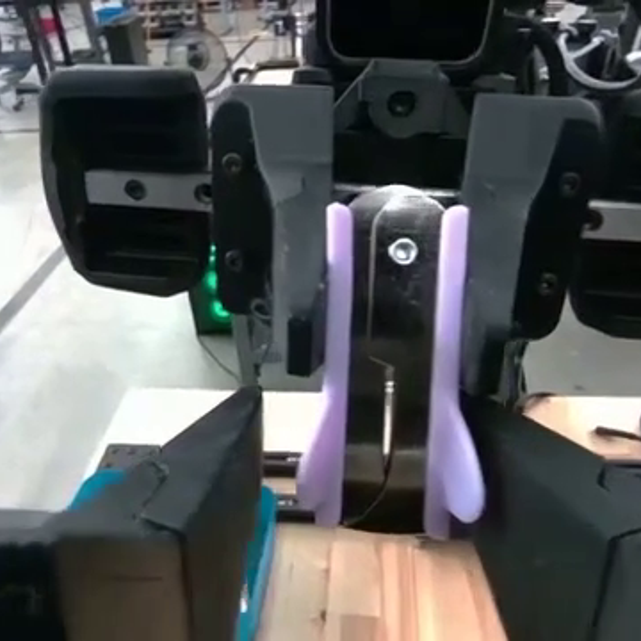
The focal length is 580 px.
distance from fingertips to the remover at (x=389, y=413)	15 millimeters
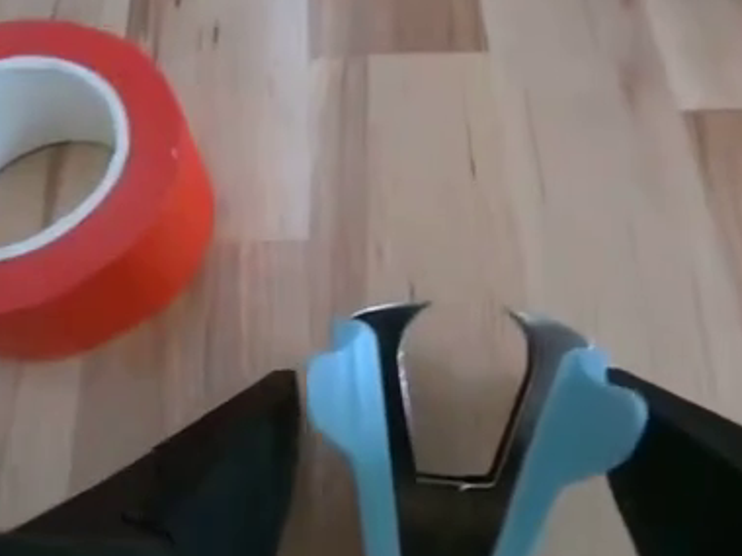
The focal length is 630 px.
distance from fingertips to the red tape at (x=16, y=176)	109 millimeters
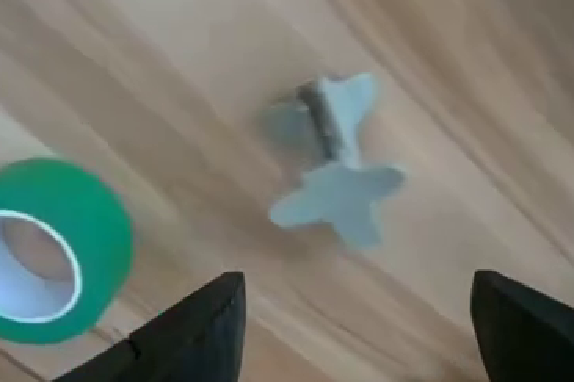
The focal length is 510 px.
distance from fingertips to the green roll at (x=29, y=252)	150 millimeters
